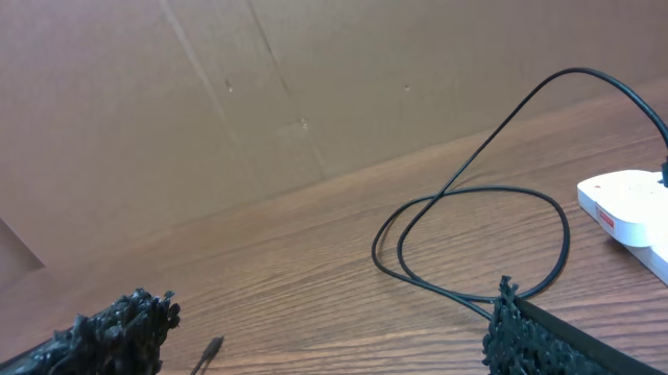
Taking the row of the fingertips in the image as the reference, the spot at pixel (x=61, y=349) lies below it.
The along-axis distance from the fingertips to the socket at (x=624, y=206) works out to 16 centimeters.
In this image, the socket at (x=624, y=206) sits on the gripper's right.
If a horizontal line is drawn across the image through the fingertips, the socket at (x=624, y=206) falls above it.
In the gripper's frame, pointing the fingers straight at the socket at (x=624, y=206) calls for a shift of 22 centimeters to the right and 5 centimeters down.
